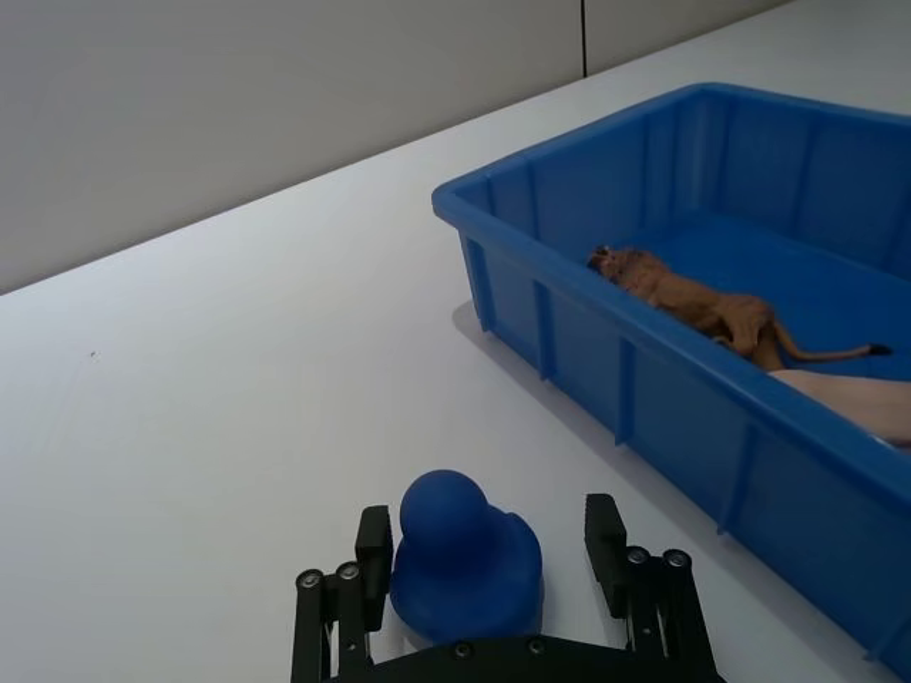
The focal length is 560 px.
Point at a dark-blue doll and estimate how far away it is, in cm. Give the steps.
Position in the image: (463, 559)
Opposite edges: (395, 557), (541, 557)
Size in pixels = 541 - 395 = 146 px
Physical size ≈ 4.2 cm
Depth = focal length * physical size / size in pixels = 560 * 4.2 / 146 = 16.1 cm
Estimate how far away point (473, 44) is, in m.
0.498
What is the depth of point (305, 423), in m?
0.237
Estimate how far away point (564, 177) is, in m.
0.261
